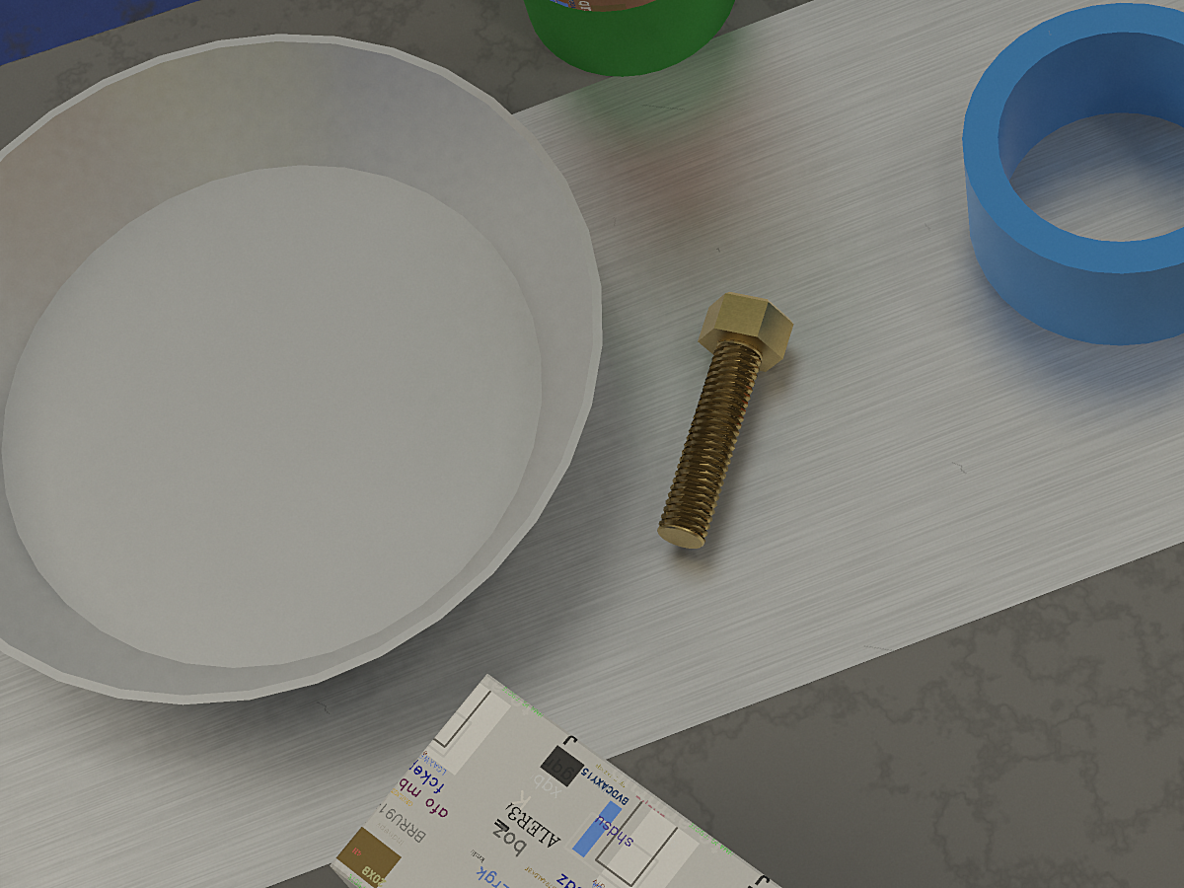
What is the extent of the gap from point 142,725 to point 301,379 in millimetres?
127

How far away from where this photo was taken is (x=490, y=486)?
0.867 metres

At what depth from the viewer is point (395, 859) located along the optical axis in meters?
0.716

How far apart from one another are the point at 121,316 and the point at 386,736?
18.4cm

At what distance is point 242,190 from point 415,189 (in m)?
0.062

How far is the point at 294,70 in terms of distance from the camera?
2.988 feet

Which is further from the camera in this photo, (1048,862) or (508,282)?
(508,282)

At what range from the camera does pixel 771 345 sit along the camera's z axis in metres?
0.855

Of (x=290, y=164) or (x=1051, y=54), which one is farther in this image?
(x=290, y=164)

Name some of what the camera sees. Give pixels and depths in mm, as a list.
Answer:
- bolt (721, 408): 848 mm

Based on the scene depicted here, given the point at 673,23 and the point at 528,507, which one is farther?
the point at 673,23

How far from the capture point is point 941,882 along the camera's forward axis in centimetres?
79.1

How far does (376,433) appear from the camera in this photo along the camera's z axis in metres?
0.882

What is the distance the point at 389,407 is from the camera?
88.6 cm

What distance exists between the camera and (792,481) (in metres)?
0.854

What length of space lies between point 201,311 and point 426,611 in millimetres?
155

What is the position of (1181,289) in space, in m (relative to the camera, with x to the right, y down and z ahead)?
(0.182, -0.048, 0.826)

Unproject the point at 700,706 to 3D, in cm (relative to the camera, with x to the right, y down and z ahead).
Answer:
(3.3, 8.1, 82.7)
